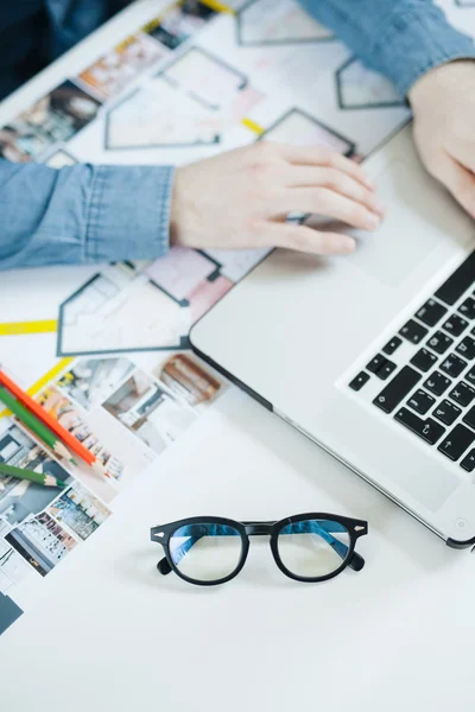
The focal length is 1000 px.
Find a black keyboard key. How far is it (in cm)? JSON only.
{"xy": [420, 426], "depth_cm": 65.7}
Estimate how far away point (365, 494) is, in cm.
67.5
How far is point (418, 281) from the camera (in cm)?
71.8
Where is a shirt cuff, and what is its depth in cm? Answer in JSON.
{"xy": [128, 213], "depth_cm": 74.6}
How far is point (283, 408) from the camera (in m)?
0.68
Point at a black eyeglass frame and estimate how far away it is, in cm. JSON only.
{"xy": [261, 532], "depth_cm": 65.1}
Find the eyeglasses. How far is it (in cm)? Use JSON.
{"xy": [232, 547], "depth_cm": 66.0}
